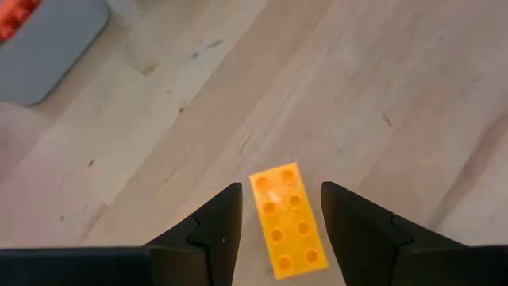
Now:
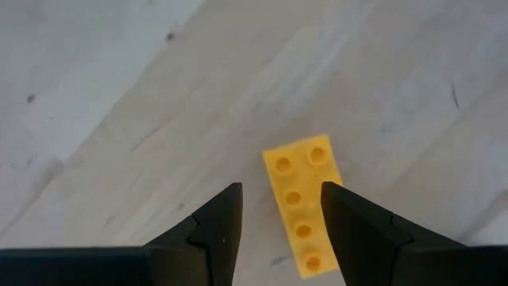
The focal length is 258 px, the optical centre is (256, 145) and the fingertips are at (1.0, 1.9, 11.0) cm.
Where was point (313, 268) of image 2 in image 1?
[285, 269]
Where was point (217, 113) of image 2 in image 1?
[213, 157]
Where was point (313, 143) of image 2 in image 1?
[285, 168]
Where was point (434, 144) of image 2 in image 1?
[380, 157]
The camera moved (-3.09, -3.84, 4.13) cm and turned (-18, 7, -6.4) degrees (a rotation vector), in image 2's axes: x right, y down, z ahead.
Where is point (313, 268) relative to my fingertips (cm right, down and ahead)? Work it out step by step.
Match in image 1: (285, 269)
Lens distortion: small
With the camera's turn undone = (285, 269) rotated by (18, -7, 6.4) degrees = (244, 180)
Parallax in y = 180 - 268 = -88 px
Pixels from centre = 180 - 145 = 35 px
Depth = (focal length * move down - pixels from centre * move ahead) / parallax = (258 * (-3.84) - 35 * 4.13) / (-88) = (-990.72 - 144.55) / (-88) = -1135.27 / (-88) = 12.9 cm
Right of the camera = (x - centre x) * depth / focal length = (313 - 256) * 12.9 / 258 = 2.9 cm
Down from the camera = (y - centre y) * depth / focal length = (268 - 145) * 12.9 / 258 = 6.2 cm
From the fingertips = (right, down, depth) - fingertips = (2.9, 6.2, 12.9) - (1.0, 1.9, 11.0) = (1.9, 4.3, 1.9) cm
Would closing now pinch that exact spot? no
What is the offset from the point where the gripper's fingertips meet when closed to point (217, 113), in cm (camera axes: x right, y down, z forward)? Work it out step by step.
Match in image 1: (213, 157)
Lens distortion: small
With the camera's turn undone = (213, 157) rotated by (18, -7, 6.4) degrees = (181, 66)
Parallax in y = 66 - 113 = -47 px
Pixels from centre = 66 - 145 = -79 px
Depth = (focal length * move down - pixels from centre * move ahead) / parallax = (258 * (-3.84) - (-79) * 4.13) / (-47) = (-990.72 - (-326.27)) / (-47) = -664.45 / (-47) = 14.1 cm
Right of the camera = (x - centre x) * depth / focal length = (217 - 256) * 14.1 / 258 = -2.1 cm
Down from the camera = (y - centre y) * depth / focal length = (113 - 145) * 14.1 / 258 = -1.7 cm
From the fingertips = (right, down, depth) - fingertips = (-2.1, -1.7, 14.1) - (1.0, 1.9, 11.0) = (-3.1, -3.6, 3.1) cm
Would closing now pinch that exact spot? no
